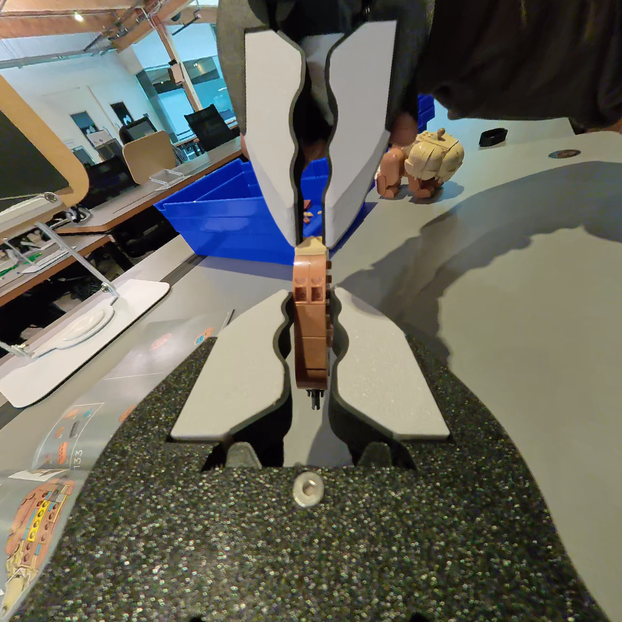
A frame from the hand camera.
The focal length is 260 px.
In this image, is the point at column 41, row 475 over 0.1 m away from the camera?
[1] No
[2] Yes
2

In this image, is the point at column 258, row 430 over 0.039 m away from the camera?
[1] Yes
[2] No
1

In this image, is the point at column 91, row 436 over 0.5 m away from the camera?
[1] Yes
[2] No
2

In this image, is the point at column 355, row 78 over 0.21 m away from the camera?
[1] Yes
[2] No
2

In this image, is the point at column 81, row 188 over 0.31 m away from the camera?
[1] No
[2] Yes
2

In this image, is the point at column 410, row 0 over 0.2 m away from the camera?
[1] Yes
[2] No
2

